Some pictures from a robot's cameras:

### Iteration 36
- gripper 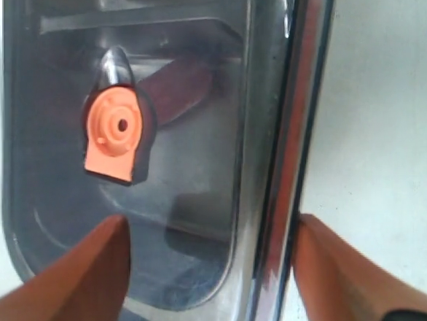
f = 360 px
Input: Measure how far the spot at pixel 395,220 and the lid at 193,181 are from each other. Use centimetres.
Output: 10.6
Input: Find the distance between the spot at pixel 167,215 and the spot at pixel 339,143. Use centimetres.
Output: 11.1
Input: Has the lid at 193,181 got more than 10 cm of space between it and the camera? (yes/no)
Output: yes

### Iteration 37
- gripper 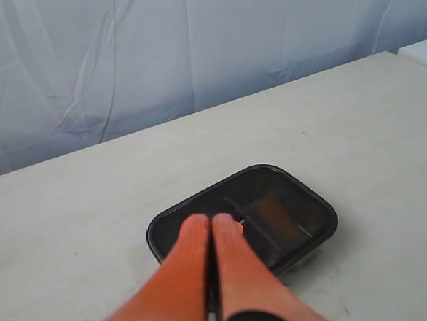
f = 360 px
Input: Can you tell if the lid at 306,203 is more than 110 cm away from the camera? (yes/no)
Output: no
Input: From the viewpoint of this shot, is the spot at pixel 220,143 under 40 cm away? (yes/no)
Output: no
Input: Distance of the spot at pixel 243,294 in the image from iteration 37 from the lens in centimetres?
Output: 7.4
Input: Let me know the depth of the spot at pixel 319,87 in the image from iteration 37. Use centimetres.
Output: 84.1

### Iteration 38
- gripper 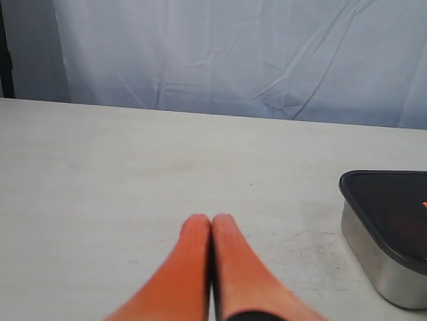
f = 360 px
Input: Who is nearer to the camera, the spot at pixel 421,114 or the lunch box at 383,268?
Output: lunch box at 383,268
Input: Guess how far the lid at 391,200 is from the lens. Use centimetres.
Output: 36.9
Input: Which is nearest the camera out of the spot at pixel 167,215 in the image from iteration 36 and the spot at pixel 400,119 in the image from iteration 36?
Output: spot at pixel 400,119 in the image from iteration 36
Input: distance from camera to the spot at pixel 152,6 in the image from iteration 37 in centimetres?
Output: 63.4
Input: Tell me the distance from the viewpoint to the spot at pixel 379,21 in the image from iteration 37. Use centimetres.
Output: 94.7
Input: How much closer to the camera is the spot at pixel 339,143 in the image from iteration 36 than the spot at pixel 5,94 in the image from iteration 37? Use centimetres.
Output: 42.8
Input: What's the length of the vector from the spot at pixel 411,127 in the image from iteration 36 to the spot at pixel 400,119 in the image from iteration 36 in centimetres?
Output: 0.6
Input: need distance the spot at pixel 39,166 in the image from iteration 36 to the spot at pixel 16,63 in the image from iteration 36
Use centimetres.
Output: 5.6
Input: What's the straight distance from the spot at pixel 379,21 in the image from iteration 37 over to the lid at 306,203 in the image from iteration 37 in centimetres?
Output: 70.7
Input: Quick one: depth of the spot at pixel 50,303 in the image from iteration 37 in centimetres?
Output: 44.4
